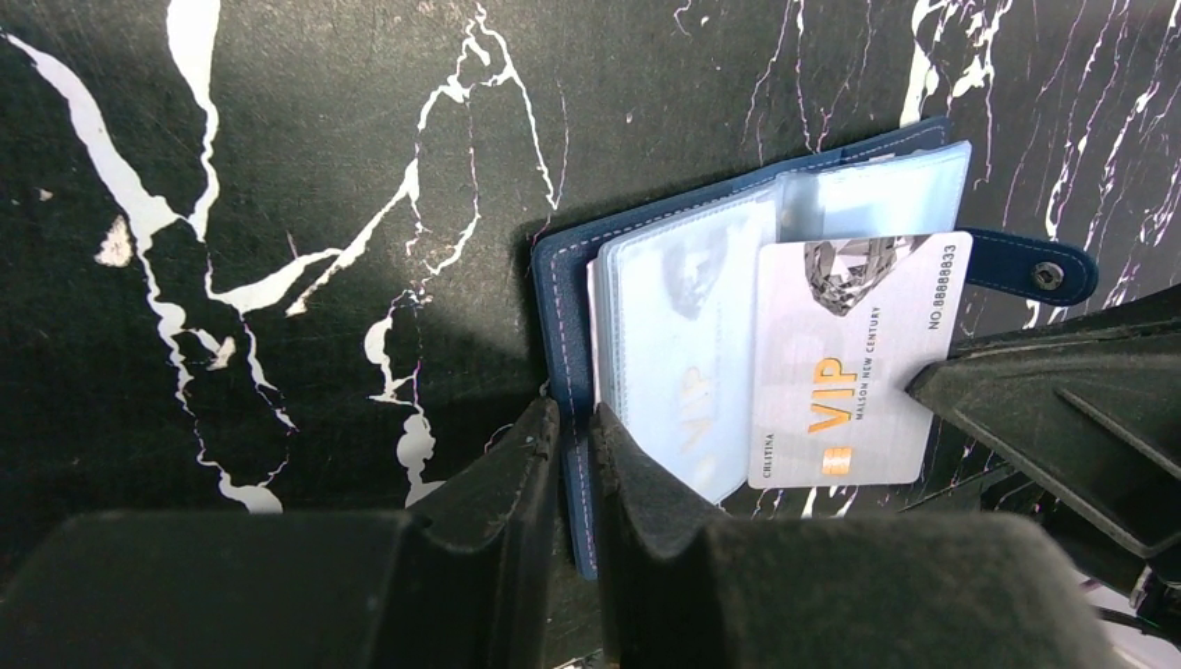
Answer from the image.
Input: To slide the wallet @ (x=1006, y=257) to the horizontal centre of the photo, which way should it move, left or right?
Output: left
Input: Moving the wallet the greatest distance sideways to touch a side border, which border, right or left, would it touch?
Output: left
